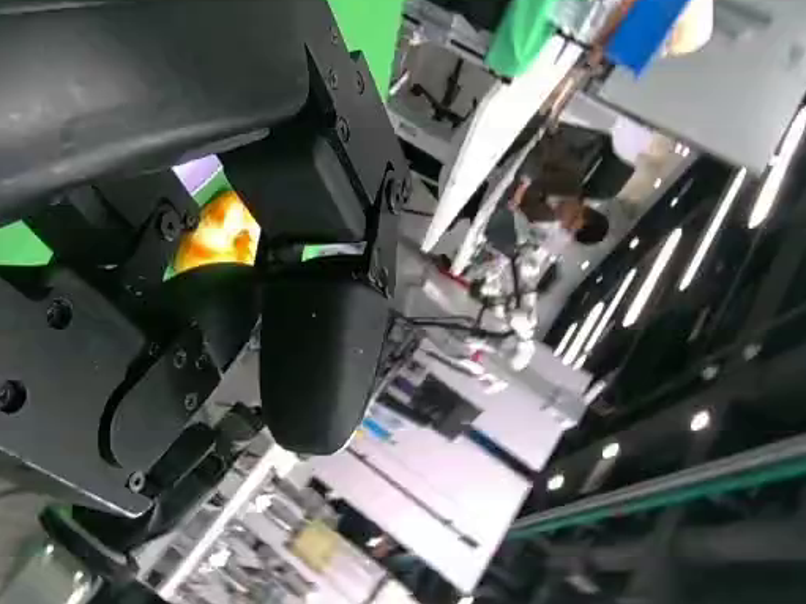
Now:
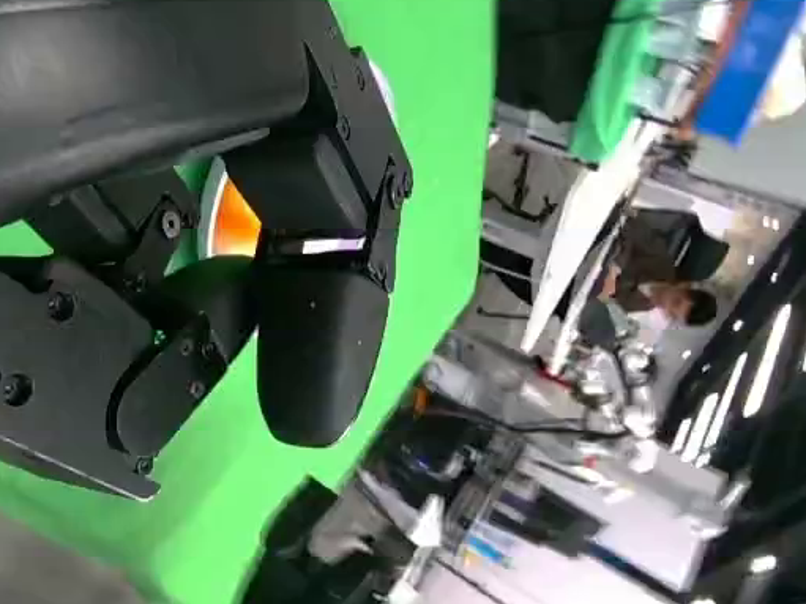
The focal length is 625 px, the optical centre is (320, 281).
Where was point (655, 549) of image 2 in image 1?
[520, 435]
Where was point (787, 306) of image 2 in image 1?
[678, 231]
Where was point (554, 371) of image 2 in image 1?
[457, 271]
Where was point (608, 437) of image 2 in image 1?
[495, 336]
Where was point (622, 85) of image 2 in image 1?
[542, 1]
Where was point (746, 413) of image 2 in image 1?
[625, 323]
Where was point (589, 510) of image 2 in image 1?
[470, 398]
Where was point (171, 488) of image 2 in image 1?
hidden
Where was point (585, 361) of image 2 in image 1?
[488, 264]
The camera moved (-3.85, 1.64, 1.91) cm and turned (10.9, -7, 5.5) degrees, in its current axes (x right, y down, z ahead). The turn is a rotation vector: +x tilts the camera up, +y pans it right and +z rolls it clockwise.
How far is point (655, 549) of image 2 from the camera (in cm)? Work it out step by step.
In image 1: (520, 435)
Lens distortion: small
With the camera's turn undone = (520, 435) rotated by (-10.9, 7, -5.5) degrees = (647, 554)
Shift in x = 647 - 655 = -8 px, too small to triangulate
Depth ~ 327.4 cm
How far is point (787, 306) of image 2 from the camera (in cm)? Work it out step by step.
In image 1: (678, 231)
Lens distortion: too large to triangulate
Depth ~ 423.2 cm
